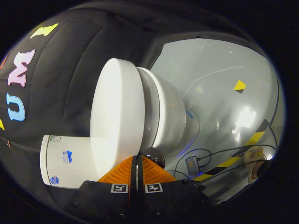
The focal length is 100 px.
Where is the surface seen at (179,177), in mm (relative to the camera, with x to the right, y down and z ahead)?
(147, 331, 350)

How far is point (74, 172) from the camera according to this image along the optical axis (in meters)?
0.241

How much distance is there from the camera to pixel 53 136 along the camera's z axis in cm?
32.0

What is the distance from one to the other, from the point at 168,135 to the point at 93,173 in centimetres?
36.2

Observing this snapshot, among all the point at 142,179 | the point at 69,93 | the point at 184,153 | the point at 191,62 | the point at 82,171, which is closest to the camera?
the point at 142,179

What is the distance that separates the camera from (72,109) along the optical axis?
0.634 meters

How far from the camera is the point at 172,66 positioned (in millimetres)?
551

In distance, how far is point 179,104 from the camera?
16.5cm

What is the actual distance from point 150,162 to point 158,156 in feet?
0.044

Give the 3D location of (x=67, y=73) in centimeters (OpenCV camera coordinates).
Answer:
(-52.8, -30.9, 46.7)

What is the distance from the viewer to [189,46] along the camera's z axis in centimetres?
44.9

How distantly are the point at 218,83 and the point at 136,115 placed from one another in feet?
1.311

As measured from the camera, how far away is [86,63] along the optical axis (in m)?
0.504

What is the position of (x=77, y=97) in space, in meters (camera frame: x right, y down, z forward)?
(-0.522, -0.134, 0.614)

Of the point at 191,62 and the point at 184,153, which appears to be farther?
the point at 191,62

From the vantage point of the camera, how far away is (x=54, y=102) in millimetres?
511

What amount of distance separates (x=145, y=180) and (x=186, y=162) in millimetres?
365

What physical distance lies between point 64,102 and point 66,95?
2.53 inches

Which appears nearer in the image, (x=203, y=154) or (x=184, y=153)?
(x=203, y=154)

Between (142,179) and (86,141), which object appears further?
(86,141)

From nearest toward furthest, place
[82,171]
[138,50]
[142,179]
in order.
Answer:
[142,179] < [82,171] < [138,50]

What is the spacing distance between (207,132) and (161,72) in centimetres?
49.7

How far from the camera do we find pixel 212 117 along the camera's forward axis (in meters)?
0.339
